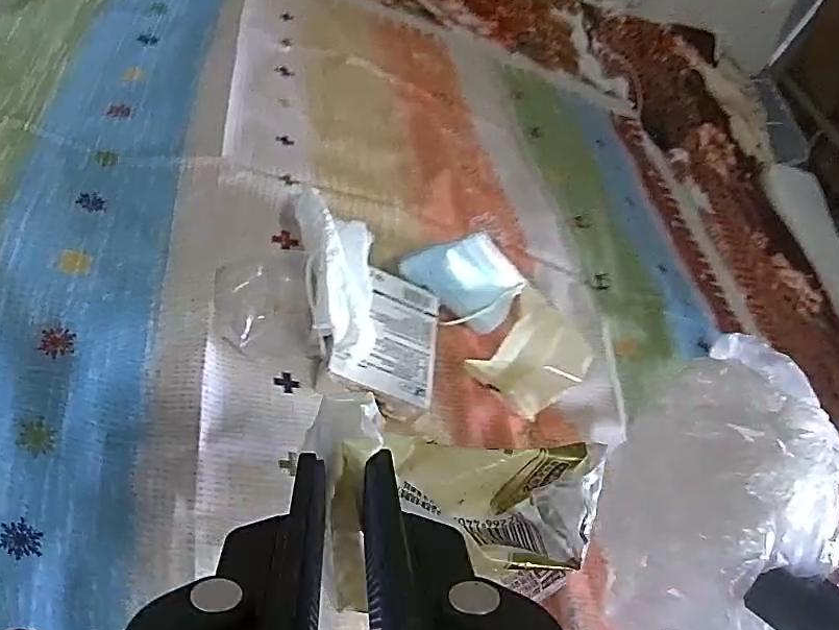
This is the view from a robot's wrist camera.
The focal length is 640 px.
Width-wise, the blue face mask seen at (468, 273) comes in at 0.057 m.
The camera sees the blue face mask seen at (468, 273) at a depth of 0.440 m.
